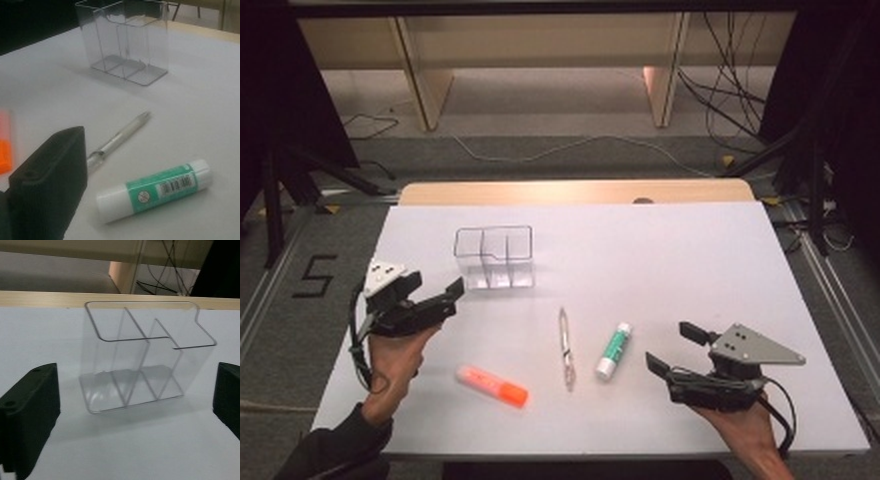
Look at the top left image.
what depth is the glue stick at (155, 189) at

8.2 inches.

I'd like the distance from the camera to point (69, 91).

15.6 inches.

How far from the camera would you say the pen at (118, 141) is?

11.4 inches.

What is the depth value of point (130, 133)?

11.8 inches.

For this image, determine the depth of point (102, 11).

14.6 inches.

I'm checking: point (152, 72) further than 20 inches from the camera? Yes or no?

No.

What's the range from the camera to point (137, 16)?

15.6 inches.

